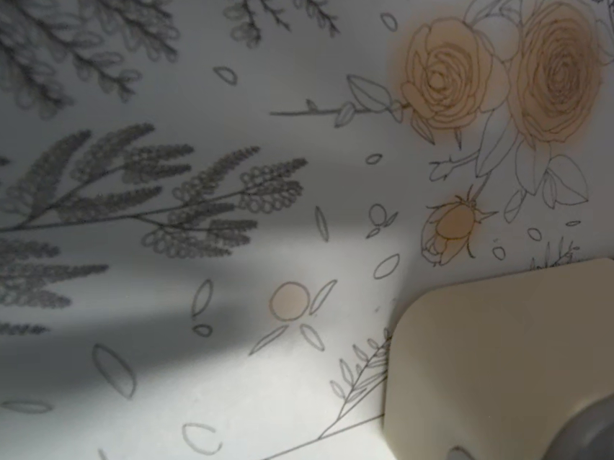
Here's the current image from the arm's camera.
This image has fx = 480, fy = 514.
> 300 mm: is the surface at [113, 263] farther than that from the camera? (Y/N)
N
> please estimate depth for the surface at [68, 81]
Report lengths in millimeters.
I'd say 98 mm.
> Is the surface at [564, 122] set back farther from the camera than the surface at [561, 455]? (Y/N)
Y
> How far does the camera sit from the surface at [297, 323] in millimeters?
Estimated at 125 mm.
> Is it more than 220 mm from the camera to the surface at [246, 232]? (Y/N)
N
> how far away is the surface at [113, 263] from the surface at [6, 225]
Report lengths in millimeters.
16 mm or so.
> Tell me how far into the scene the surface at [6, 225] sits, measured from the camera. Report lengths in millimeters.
It's about 102 mm away.
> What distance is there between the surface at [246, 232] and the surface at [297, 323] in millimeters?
They're about 25 mm apart.
